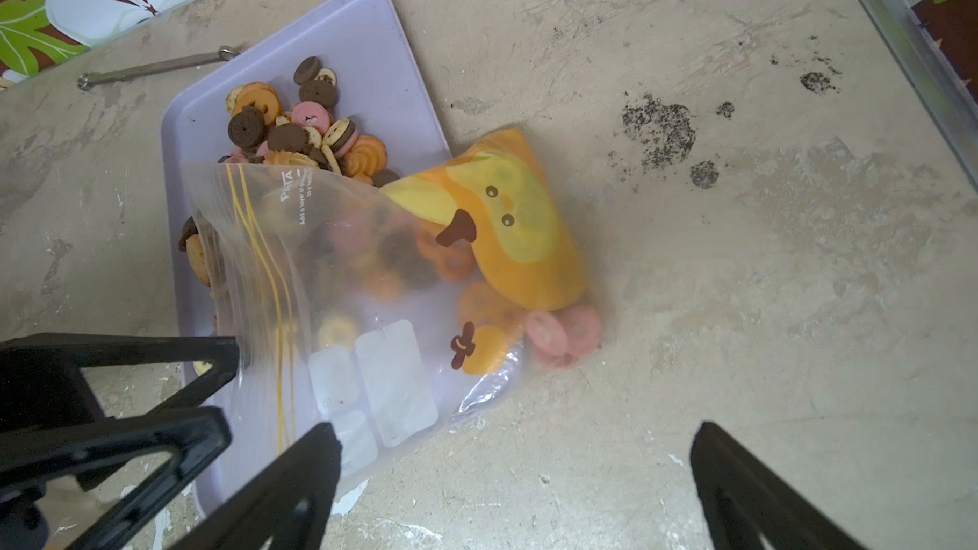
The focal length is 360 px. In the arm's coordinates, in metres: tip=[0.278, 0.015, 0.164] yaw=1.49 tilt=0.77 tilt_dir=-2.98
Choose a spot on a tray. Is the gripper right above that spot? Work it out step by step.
Tray: pixel (364, 39)
Where the gripper would land: (568, 389)
Error right in the image ≈ -0.182 m
Error up in the image ≈ 0.287 m
Image right, in the arm's axes = (cos(yaw), sin(yaw)) = (cos(1.49), sin(1.49)) = (0.081, 0.997)
Image up, in the arm's axes = (-sin(yaw), cos(yaw)) = (-0.997, 0.081)
Move = error right × image right + error up × image up = -0.182 × (0.081, 0.997) + 0.287 × (-0.997, 0.081) = (-0.301, -0.158) m
Goal = tip + move = (0.278, 0.015) + (-0.301, -0.158) = (-0.023, -0.143) m
Distance to move = √((-0.301)² + (-0.158)²) = 0.340 m
Lined up (within 0.02 m)? 0.340 ≥ 0.02, so no
